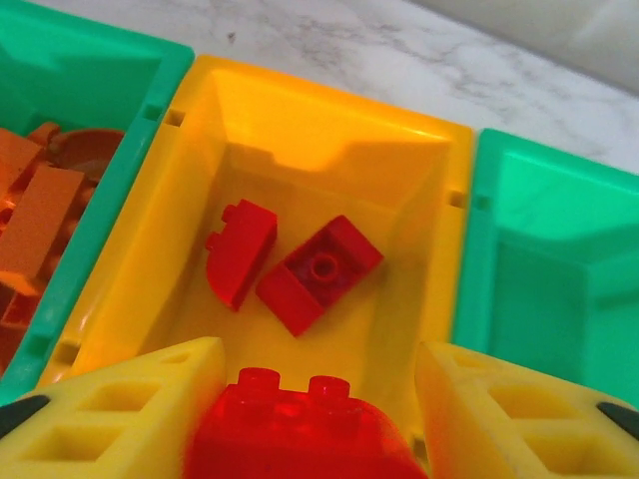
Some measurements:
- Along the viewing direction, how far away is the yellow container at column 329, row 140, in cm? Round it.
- about 18 cm
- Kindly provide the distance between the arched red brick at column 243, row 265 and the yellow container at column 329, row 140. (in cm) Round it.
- about 7 cm
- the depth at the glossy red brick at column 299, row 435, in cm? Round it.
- about 7 cm
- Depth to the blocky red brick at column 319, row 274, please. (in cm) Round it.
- about 19 cm
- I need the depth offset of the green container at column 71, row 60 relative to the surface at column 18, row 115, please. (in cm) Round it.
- about -5 cm
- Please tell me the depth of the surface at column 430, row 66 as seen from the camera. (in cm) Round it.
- about 27 cm
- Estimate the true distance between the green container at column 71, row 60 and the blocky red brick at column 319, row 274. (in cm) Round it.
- about 15 cm
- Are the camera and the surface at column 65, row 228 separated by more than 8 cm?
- yep
